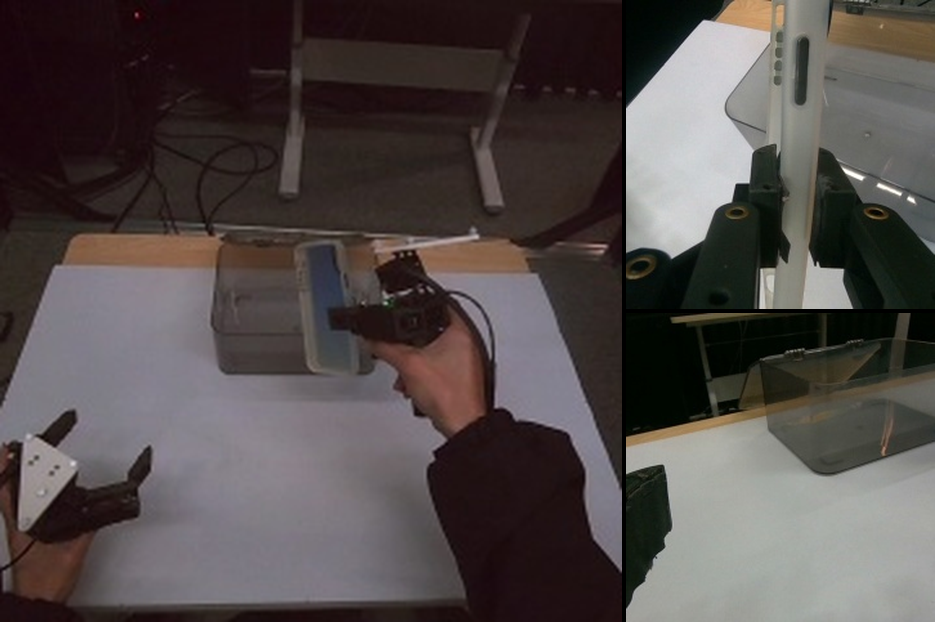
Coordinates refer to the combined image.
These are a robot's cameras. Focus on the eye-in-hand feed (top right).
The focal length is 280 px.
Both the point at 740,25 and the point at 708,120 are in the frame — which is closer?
the point at 708,120

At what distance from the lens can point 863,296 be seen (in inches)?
2.67

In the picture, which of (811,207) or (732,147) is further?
(732,147)

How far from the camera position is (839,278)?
266 mm

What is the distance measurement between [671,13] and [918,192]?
1028 millimetres

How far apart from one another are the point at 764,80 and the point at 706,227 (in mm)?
183

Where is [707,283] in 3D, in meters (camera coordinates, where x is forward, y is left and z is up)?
(0.049, 0.013, -0.023)

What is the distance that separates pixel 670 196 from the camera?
0.361 meters

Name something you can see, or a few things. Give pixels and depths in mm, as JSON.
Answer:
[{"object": "white case", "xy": [797, 129], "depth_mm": 75}]

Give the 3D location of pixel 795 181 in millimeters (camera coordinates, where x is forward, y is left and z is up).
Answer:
(79, -4, -7)

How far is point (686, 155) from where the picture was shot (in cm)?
38.8

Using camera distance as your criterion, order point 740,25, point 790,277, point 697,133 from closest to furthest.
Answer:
point 790,277, point 697,133, point 740,25

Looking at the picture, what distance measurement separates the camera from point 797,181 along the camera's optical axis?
0.259 ft

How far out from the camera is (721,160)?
1.205ft

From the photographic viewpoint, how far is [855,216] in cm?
7.3

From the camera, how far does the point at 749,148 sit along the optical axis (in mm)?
365

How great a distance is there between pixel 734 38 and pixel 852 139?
29.3cm
